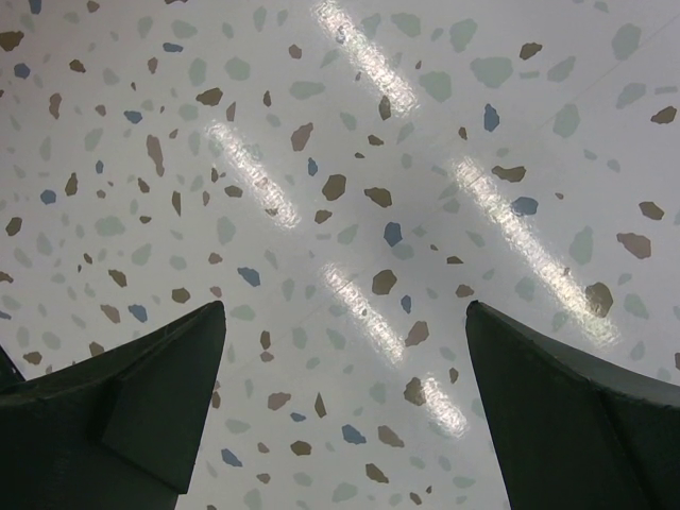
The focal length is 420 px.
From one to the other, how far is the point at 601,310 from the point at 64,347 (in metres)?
0.408

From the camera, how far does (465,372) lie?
0.272 m

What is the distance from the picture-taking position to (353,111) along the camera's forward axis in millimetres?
270

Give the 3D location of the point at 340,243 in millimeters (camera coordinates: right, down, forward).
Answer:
(-5, -12, 282)

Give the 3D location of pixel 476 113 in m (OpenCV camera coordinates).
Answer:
(0.078, -0.090, 0.252)

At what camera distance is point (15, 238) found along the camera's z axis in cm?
34.9

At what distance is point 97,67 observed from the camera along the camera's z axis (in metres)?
0.311

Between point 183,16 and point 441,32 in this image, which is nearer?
point 441,32

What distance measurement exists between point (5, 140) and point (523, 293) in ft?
1.363

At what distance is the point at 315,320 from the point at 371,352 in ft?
0.147

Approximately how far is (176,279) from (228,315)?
0.049 m

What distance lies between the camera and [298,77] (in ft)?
0.904

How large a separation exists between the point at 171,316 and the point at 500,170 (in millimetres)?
258

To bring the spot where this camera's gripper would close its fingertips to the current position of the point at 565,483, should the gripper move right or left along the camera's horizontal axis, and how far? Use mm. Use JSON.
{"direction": "right", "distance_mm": 45}

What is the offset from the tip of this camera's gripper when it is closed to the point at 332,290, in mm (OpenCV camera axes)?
(-10, 2, 138)

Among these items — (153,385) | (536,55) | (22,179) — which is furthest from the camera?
(22,179)

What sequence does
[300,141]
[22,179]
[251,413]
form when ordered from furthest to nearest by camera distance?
1. [22,179]
2. [251,413]
3. [300,141]

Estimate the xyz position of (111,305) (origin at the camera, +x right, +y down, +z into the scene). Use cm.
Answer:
(-19.1, 3.5, 33.3)

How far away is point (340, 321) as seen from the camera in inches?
11.37

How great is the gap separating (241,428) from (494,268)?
220 mm

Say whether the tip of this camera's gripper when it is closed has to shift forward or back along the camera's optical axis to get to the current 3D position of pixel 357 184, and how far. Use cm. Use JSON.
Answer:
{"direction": "forward", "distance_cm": 12.5}

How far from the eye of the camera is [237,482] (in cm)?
32.5

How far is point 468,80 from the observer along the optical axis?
25.1 cm

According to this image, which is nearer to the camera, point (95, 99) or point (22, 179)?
point (95, 99)

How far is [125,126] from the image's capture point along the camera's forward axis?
311 millimetres

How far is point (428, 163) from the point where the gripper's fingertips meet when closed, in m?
0.148

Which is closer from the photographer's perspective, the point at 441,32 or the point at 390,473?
the point at 441,32
